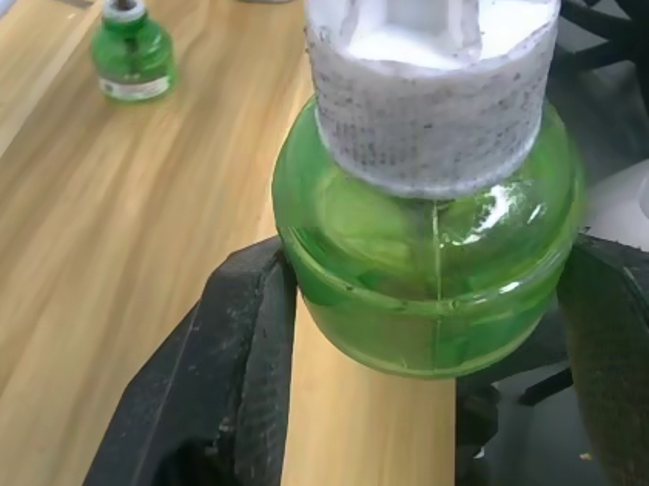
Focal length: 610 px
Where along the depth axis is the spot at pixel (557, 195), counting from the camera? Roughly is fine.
8 centimeters

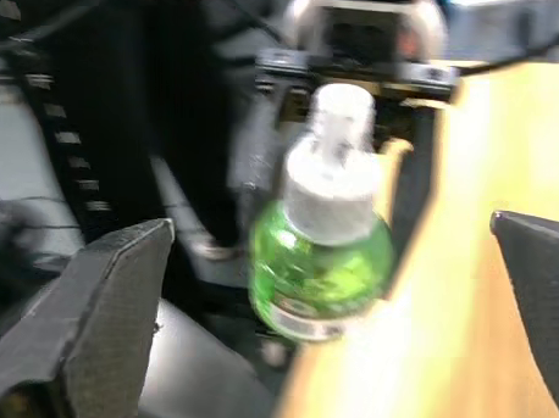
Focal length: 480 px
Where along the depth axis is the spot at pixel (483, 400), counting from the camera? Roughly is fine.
27 centimeters

